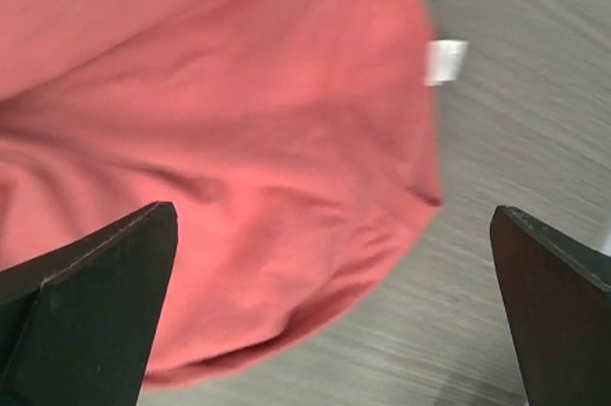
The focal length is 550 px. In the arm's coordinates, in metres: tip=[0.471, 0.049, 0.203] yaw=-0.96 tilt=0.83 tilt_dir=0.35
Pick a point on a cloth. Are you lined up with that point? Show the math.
Cloth: pixel (155, 6)
Going straight down, the gripper lands at: (255, 153)
Gap right in the image ~ -0.053 m
Gap up in the image ~ 0.079 m
Image right, in the arm's axes = (cos(yaw), sin(yaw)) = (cos(-0.96), sin(-0.96)) = (0.574, -0.819)
Image up, in the arm's axes = (-sin(yaw), cos(yaw)) = (0.819, 0.574)
Move = gap right * image right + gap up * image up = -0.053 * (0.574, -0.819) + 0.079 * (0.819, 0.574) = (0.034, 0.089) m
Goal = tip + move = (0.471, 0.049) + (0.034, 0.089) = (0.505, 0.138) m
Length of the move = sqrt(0.034**2 + 0.089**2) = 0.095 m
Lined up (within 0.02 m)? 0.095 >= 0.02, so no
